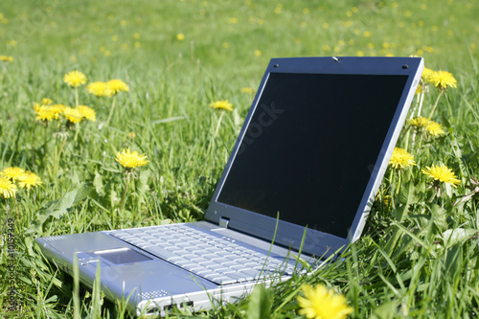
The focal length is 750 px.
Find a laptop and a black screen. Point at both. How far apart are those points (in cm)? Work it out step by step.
Laptop: pixel (263, 192), depth ≈ 105.0 cm
Black screen: pixel (313, 148), depth ≈ 101.2 cm
Offset in the image plane ≈ 9.0 cm
Depth offset = 105.0 − 101.2 = 3.8 cm
Straight-line distance = √(offset in the image plane² + depth offset²) = √(9.0² + 3.8²) = 9.8 cm
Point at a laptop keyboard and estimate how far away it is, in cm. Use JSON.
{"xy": [204, 253], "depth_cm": 95.4}
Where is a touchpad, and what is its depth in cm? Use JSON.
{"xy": [122, 256], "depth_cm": 96.0}
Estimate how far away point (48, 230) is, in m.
1.08
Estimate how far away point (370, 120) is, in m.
0.96
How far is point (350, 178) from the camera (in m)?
0.95
